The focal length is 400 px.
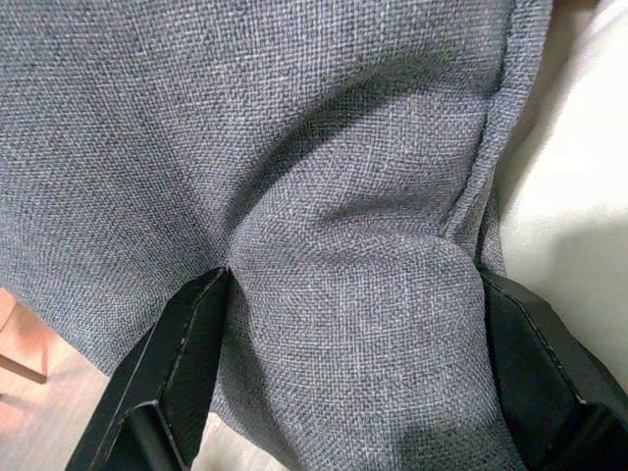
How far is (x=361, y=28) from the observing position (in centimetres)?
6.3

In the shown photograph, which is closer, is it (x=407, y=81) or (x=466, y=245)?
(x=407, y=81)

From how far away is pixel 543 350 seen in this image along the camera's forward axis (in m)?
0.072

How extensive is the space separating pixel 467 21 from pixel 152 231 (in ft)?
0.260

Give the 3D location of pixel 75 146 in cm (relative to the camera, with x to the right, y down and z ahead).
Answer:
(-4.8, -1.7, 8.0)

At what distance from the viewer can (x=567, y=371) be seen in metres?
0.068

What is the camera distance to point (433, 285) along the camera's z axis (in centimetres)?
8.3

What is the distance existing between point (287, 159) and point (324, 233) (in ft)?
0.055

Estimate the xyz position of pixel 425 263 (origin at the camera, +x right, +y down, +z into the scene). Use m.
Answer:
(0.023, 0.007, 0.084)

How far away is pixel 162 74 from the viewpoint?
0.243 feet

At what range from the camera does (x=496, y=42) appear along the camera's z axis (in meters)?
0.072

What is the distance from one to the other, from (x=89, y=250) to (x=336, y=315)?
6.0cm

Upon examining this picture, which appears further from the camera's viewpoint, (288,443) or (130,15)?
(288,443)

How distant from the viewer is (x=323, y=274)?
0.085 meters

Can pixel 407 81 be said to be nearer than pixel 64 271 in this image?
Yes

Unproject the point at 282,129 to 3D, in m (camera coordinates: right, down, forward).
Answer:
(-0.006, -0.019, 0.074)

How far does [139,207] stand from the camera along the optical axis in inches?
3.60

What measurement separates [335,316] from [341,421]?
22mm

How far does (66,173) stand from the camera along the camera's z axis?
3.26 inches

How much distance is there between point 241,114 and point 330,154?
18mm
